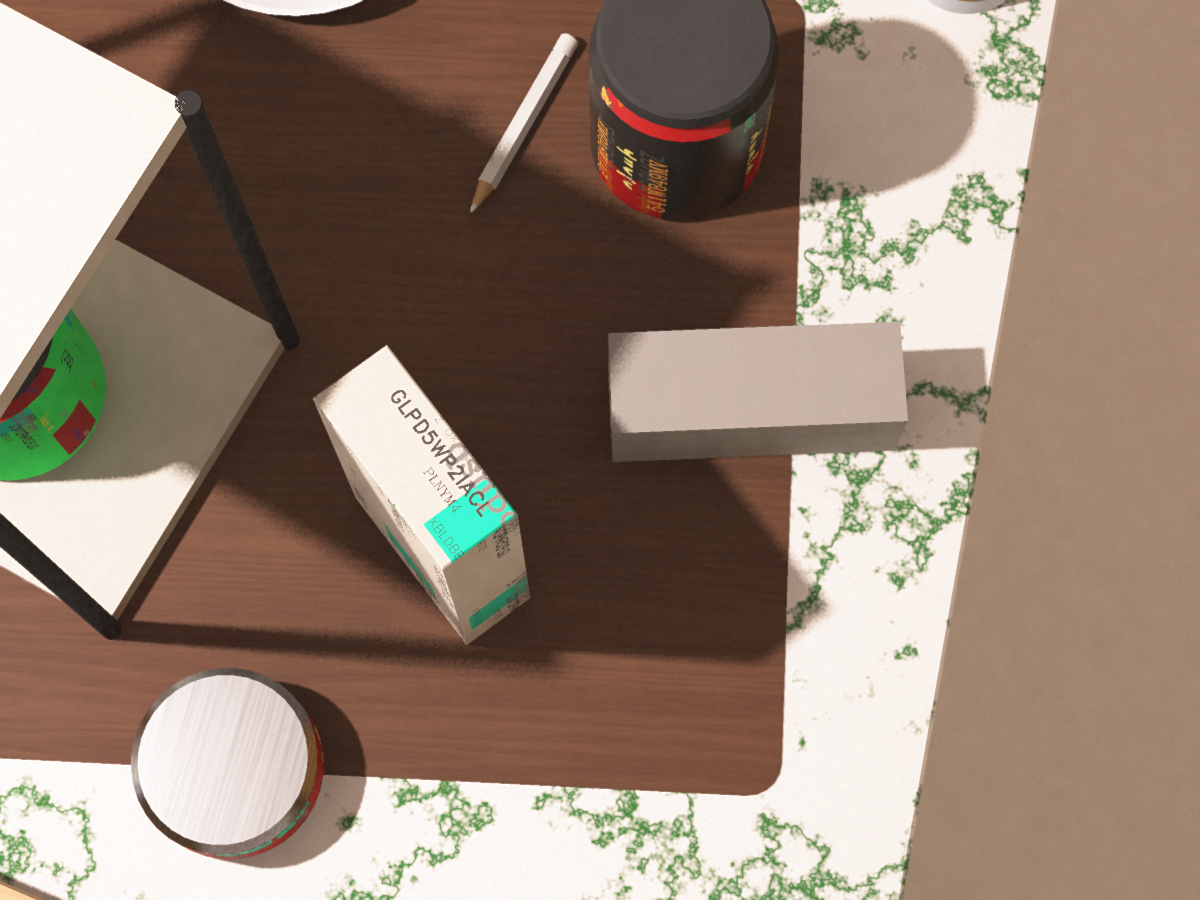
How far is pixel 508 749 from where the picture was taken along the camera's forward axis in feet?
3.741

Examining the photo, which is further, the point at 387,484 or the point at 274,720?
the point at 274,720

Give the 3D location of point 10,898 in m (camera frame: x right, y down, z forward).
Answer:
(-0.259, 0.197, 1.070)

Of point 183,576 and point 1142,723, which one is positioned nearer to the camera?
point 183,576

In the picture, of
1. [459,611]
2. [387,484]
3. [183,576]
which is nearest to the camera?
[387,484]

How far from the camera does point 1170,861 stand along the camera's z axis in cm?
190.3

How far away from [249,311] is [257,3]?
15.4cm

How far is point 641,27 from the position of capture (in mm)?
1089

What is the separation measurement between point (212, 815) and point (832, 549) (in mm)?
316

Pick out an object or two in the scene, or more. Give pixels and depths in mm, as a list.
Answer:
- pencil [524,117]: 1208 mm
- can [227,763]: 1104 mm

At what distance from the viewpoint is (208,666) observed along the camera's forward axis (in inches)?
45.27

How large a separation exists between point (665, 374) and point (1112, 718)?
0.920 m

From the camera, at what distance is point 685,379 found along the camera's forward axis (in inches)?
44.38

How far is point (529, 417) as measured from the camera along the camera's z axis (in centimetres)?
118.0

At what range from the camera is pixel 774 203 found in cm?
120.7

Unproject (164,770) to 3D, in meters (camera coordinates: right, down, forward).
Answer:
(-0.197, 0.145, 1.103)

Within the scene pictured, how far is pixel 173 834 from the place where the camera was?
3.600 feet

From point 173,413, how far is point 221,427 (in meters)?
0.024
